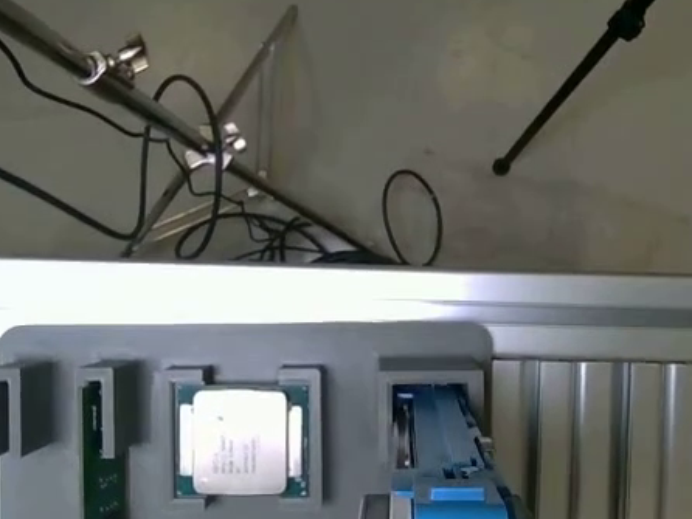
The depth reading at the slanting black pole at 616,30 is 25.8 inches.
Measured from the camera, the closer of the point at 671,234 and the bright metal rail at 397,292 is the bright metal rail at 397,292.
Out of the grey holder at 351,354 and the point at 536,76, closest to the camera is the grey holder at 351,354.
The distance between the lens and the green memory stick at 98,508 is 9.6 inches.
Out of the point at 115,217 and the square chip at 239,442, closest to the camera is the square chip at 239,442.
